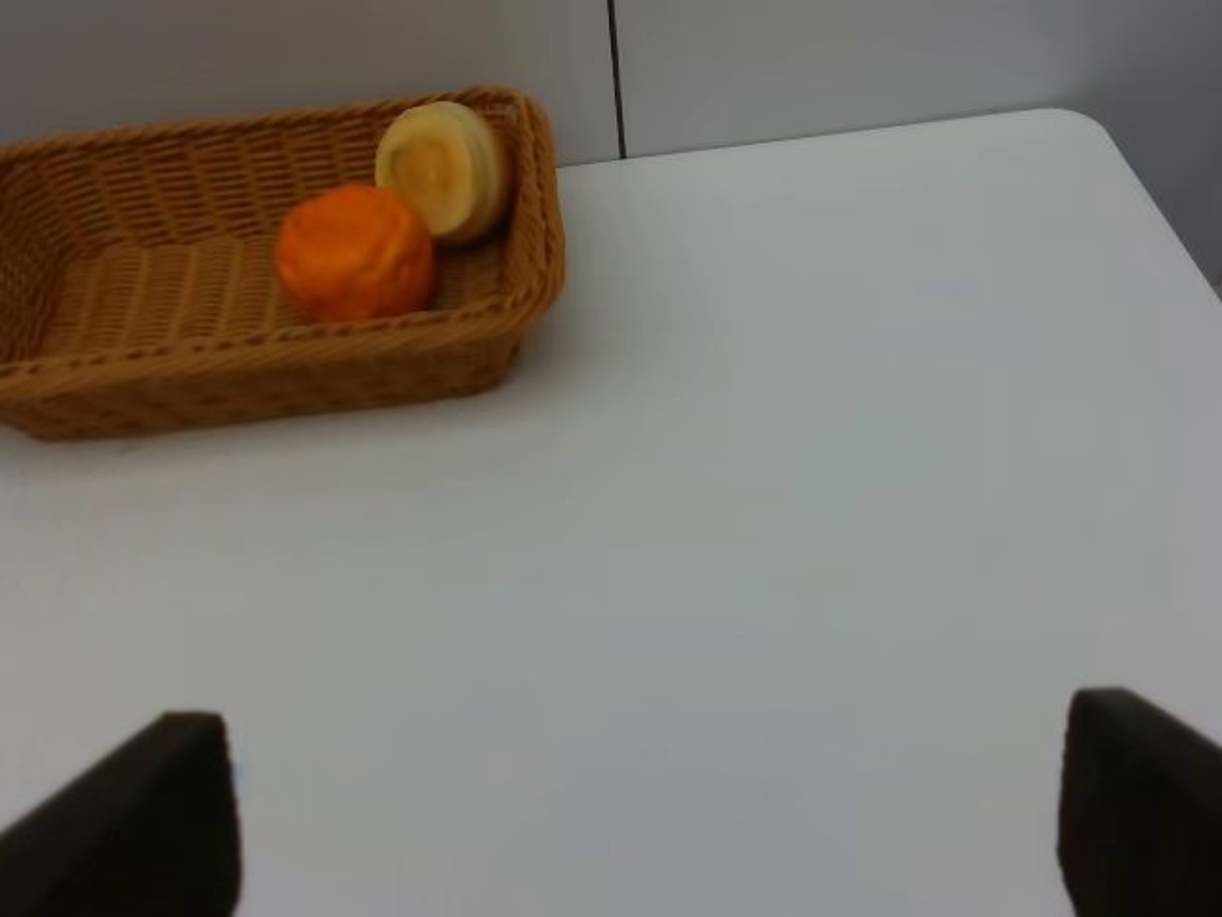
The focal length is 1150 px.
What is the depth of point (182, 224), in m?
0.630
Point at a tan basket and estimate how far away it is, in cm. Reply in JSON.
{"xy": [149, 323], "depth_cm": 58.8}
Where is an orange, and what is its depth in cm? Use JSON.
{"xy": [354, 247], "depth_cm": 52.9}
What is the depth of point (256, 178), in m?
0.617
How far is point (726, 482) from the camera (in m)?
0.498
